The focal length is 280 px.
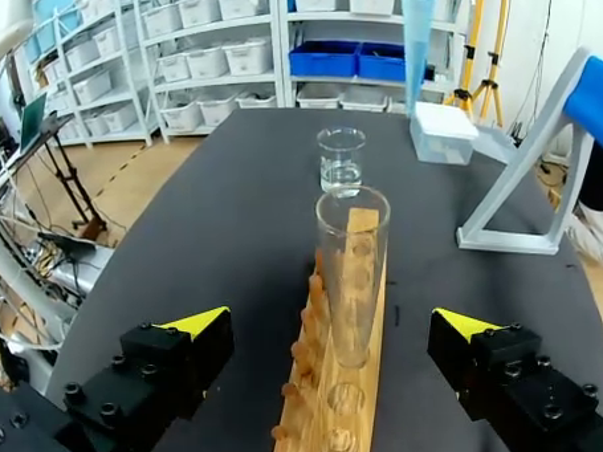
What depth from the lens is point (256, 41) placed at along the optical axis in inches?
61.76

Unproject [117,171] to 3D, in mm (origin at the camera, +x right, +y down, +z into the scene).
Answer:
(-1648, -451, 2056)

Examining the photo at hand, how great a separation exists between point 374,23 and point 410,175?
1.943m

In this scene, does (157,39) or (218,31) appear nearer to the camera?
(157,39)

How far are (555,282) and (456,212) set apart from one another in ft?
0.596

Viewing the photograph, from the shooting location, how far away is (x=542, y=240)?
27.9 centimetres

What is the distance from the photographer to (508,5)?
45.14 inches

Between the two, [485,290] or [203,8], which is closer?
[485,290]

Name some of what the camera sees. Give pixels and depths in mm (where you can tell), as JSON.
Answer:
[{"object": "clear test tube", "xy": [353, 289]}, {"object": "wooden rack", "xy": [341, 435], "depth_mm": 125}]

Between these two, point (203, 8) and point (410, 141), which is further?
point (203, 8)

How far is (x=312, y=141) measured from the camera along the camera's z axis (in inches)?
20.49

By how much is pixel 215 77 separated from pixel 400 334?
2.058 metres

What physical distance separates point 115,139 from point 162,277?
3.125 metres

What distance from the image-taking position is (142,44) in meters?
1.608

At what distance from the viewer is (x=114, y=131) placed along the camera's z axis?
238.5 centimetres

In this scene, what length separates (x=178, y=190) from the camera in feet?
1.453

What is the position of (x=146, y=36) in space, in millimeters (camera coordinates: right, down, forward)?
(-1335, -1510, 1641)

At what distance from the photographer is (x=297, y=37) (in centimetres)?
176.1
